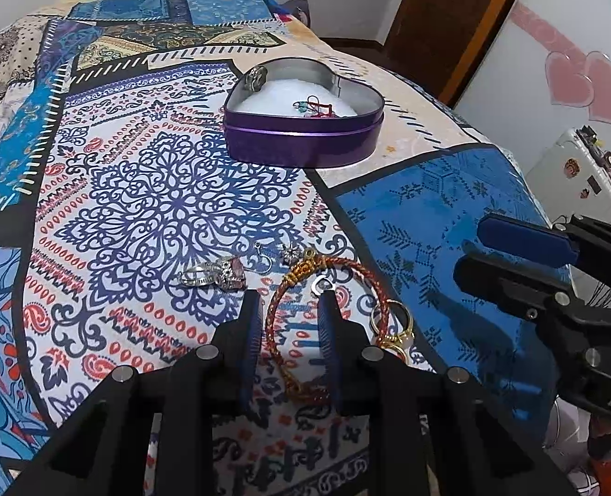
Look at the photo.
I'd like the distance from the camera to the purple heart-shaped tin at x=304, y=141. (in centimeters)
15.0
Point to a small earring, then give the depth in centimeters.
x=291, y=251, 13.9 centimeters
